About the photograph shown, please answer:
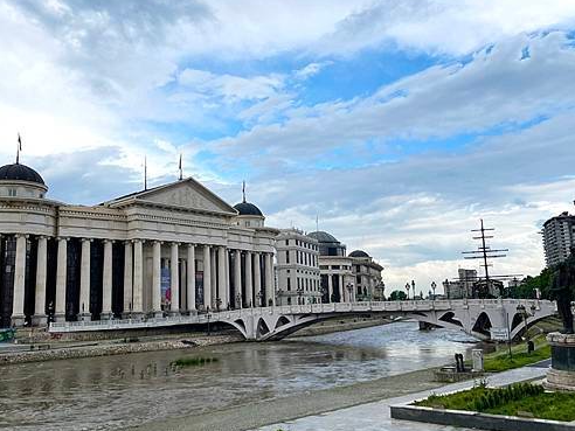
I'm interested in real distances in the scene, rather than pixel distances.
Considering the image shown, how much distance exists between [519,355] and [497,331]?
876 centimetres

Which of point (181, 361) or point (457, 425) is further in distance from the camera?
point (181, 361)

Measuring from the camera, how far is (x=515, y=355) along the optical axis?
35.6m

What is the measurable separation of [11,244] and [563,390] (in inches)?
2952

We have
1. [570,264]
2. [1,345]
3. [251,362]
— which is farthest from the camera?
[1,345]

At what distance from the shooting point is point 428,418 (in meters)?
16.2

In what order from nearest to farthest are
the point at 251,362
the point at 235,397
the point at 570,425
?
the point at 570,425
the point at 235,397
the point at 251,362

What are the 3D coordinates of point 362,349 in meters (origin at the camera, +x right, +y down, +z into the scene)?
(7.78, 13.90, 60.27)

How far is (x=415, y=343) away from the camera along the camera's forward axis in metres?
69.1

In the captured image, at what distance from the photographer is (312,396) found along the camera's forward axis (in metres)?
25.0

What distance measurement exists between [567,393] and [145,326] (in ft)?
212

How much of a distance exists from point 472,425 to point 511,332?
135 ft

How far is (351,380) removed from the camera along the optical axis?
34577 millimetres

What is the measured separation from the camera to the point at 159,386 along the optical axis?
35174 millimetres

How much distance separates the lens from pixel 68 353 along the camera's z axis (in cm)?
5842

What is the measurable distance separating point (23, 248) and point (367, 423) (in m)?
71.5

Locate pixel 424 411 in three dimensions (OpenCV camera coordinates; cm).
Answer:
(383, 549, 1636)

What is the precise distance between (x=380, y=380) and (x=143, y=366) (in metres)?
25.9

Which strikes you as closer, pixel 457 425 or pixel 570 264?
pixel 457 425

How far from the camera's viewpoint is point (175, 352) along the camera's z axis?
6476cm

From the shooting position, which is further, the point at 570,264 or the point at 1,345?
the point at 1,345

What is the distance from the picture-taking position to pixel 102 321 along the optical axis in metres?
76.7

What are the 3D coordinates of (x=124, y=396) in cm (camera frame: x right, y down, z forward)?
(-868, 965, 3074)
